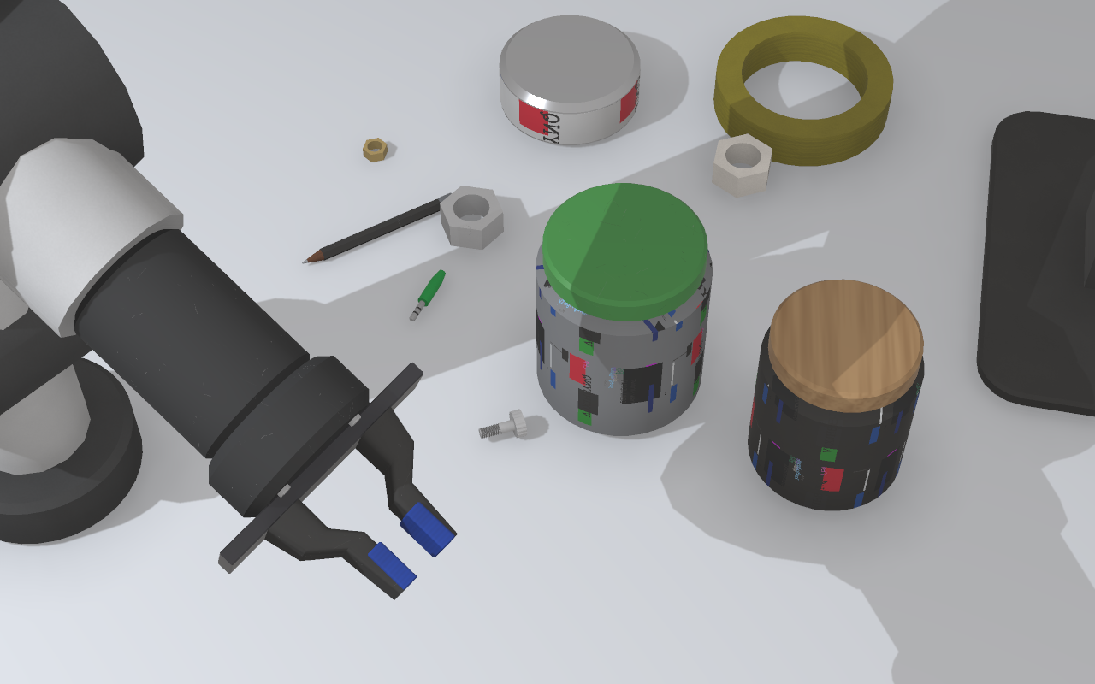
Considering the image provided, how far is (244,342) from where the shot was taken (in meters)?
0.60

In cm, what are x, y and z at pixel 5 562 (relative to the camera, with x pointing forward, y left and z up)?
(90.5, 27.2, -11.1)

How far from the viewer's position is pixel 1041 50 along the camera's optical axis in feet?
3.72

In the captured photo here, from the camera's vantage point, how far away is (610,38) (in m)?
1.09

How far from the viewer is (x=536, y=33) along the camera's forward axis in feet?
3.59

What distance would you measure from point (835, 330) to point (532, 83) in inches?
11.35

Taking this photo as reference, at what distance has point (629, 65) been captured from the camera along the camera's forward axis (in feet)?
3.53

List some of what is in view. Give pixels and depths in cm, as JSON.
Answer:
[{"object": "plug", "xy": [428, 293], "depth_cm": 100.4}, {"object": "jar", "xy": [622, 309], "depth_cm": 86.8}]

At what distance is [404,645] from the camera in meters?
0.88

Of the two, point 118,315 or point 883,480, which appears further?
point 883,480

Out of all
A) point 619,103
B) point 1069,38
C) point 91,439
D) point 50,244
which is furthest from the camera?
point 1069,38

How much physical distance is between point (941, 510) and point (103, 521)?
428mm

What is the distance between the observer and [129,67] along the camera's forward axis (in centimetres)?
112.8

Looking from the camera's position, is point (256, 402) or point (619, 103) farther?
point (619, 103)

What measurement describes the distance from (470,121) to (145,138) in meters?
0.20

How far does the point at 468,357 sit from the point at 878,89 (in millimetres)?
305

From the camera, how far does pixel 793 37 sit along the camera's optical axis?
111.3cm

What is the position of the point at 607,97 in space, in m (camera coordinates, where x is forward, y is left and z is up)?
(1.061, -0.035, 0.144)
